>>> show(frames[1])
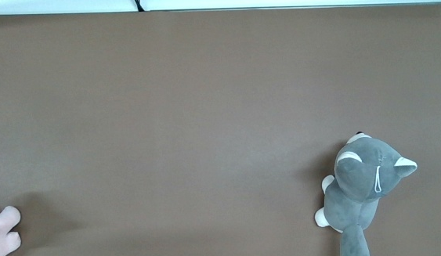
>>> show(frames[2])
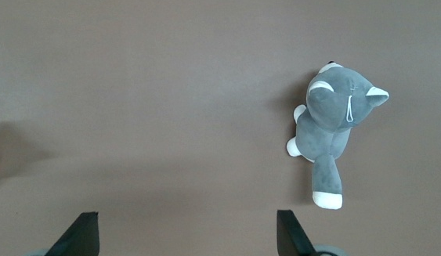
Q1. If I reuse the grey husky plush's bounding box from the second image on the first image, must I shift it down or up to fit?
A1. Down

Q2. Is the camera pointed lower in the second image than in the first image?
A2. Yes

